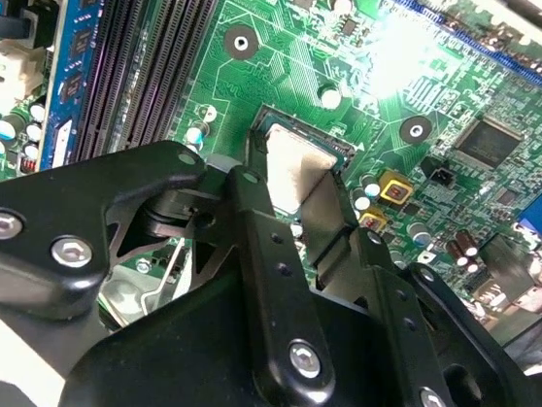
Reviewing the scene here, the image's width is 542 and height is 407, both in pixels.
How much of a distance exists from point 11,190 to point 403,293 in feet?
0.299

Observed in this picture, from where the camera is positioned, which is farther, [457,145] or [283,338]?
[457,145]

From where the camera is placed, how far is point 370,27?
0.429ft

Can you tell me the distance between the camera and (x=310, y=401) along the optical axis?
0.199ft

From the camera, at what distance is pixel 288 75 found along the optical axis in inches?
5.52

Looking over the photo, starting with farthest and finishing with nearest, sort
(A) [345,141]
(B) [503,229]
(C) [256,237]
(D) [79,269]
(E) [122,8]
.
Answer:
(B) [503,229] > (A) [345,141] > (E) [122,8] > (C) [256,237] > (D) [79,269]

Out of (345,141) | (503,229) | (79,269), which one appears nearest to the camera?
(79,269)

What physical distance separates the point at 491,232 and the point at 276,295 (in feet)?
0.487

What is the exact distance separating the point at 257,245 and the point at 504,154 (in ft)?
0.412

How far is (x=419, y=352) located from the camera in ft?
0.267

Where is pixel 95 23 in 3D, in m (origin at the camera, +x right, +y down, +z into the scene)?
(-0.056, -0.058, 0.120)

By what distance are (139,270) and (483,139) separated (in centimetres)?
16.8

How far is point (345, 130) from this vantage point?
153mm

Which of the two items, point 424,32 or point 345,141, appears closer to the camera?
point 424,32

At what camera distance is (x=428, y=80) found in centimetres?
14.1

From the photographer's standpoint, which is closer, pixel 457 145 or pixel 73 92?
pixel 73 92

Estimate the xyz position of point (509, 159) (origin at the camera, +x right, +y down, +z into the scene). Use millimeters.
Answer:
(98, -18, 160)

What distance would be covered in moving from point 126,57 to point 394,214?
0.128 m

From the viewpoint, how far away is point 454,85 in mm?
142

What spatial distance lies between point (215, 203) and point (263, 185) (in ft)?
0.054

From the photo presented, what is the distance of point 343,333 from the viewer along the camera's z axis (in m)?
0.084

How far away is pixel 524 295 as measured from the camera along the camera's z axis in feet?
0.526

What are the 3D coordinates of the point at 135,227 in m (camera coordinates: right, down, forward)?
(-0.038, 0.007, 0.108)
